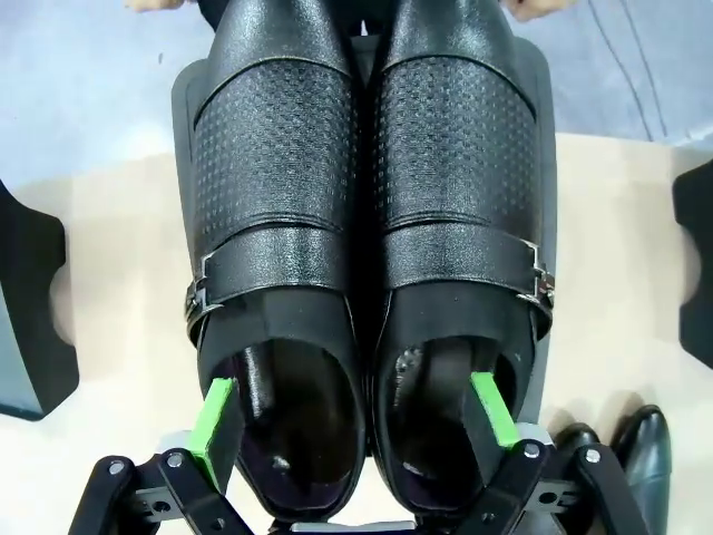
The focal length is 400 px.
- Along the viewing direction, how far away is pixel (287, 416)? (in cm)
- 15.0 centimeters
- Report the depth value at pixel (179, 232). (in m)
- 0.319 meters
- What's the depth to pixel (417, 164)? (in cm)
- 14.8 centimeters
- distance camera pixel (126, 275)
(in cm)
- 32.0 centimeters
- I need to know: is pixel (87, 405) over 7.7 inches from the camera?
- yes
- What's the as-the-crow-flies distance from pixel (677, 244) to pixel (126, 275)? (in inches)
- 20.4 inches
